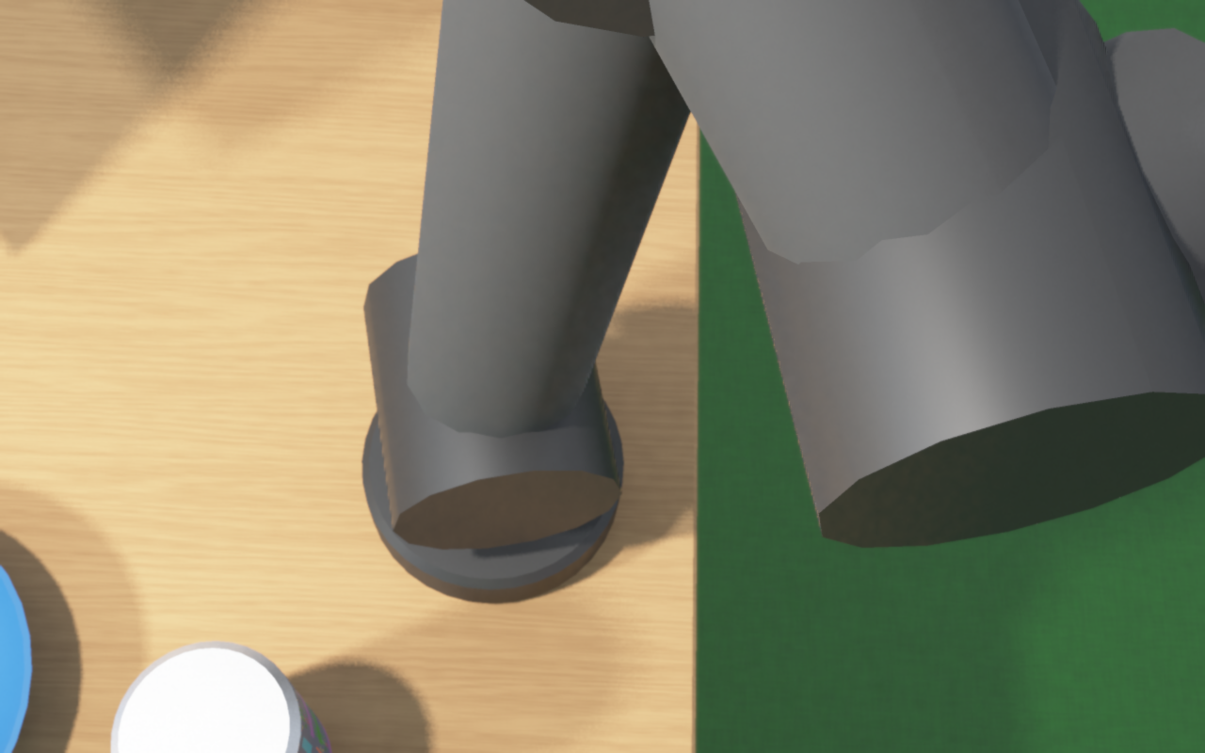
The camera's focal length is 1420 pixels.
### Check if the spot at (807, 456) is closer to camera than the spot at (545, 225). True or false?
true

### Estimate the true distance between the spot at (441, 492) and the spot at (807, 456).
263 millimetres

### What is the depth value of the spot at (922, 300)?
297 millimetres

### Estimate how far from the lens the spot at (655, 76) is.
354 millimetres

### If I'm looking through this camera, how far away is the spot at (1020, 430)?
290 millimetres

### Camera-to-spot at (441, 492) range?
561 millimetres

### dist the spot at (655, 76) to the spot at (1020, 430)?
129 millimetres

